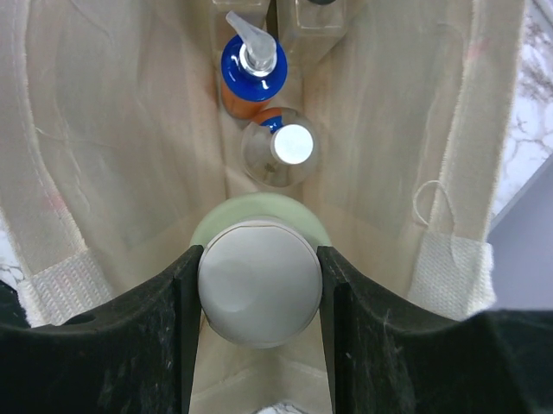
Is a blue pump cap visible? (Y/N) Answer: Y.
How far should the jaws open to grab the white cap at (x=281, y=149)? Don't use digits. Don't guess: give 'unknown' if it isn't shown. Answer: Three centimetres.
